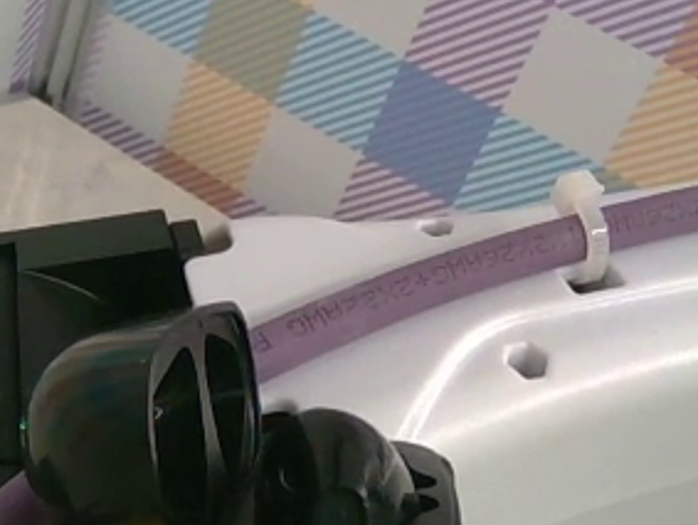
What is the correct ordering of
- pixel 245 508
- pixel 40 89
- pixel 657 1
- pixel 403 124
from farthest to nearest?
pixel 40 89, pixel 403 124, pixel 657 1, pixel 245 508

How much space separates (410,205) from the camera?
2.654 ft

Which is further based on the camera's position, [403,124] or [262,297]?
[403,124]

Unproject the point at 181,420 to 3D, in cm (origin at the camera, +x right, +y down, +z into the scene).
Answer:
(-1.4, 1.3, 7.8)

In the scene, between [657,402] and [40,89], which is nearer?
[657,402]

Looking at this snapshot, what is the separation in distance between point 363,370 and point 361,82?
68.7cm

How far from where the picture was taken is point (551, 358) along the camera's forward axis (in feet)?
0.434

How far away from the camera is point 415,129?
0.787 m

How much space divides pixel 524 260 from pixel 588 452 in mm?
28

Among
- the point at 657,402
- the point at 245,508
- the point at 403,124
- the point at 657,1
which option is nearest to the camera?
the point at 245,508

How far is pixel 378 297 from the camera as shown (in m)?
0.132

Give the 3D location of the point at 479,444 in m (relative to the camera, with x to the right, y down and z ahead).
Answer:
(0.017, 0.024, 0.125)

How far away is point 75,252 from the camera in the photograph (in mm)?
147

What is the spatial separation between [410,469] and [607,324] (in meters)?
0.059

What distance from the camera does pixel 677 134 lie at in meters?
0.708

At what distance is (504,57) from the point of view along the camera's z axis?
2.435 feet

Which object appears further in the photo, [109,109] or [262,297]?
[109,109]

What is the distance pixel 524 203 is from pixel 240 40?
0.277m

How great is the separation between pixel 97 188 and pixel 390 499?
2.317 ft

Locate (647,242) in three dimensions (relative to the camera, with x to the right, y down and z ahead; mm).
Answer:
(46, -3, 149)

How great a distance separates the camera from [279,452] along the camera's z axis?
0.248ft

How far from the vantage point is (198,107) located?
33.91 inches

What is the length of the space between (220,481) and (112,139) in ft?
2.835
